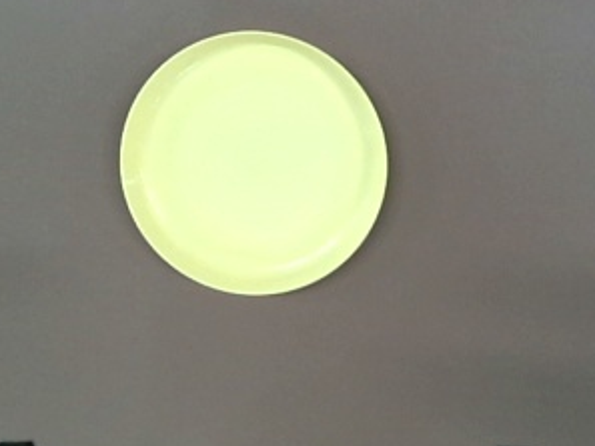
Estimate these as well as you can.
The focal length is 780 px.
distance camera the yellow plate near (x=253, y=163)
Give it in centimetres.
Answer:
55.0 centimetres, roughly.
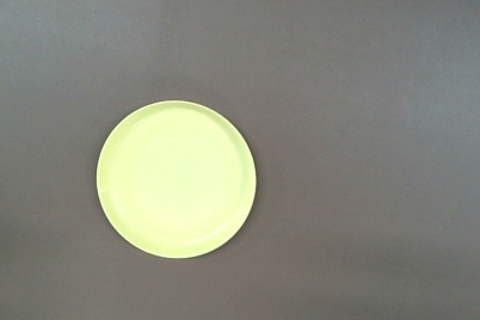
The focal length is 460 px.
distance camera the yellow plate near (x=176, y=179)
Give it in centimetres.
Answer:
55.0 centimetres, roughly.
